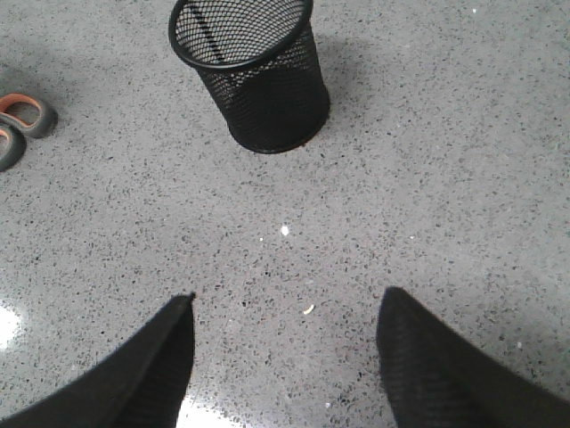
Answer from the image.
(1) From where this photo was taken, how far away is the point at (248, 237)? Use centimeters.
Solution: Roughly 30cm.
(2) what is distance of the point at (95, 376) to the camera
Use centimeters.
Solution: 8cm from the camera.
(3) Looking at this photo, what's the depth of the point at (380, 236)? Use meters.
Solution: That's 0.28m.
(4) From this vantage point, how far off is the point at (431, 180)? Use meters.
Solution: The camera is 0.29m from the point at (431, 180).
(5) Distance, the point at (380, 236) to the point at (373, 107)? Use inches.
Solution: Roughly 4in.
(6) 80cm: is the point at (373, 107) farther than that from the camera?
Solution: no
